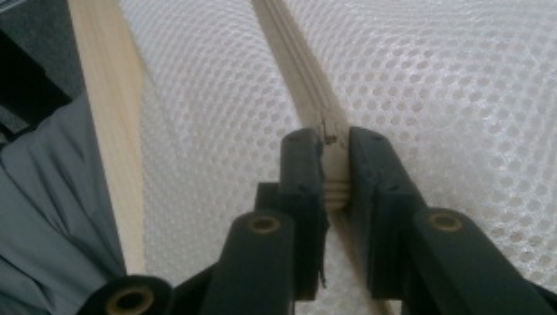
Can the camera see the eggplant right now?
No.
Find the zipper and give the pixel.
(275, 26)
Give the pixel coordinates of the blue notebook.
The camera can't see the blue notebook from here.
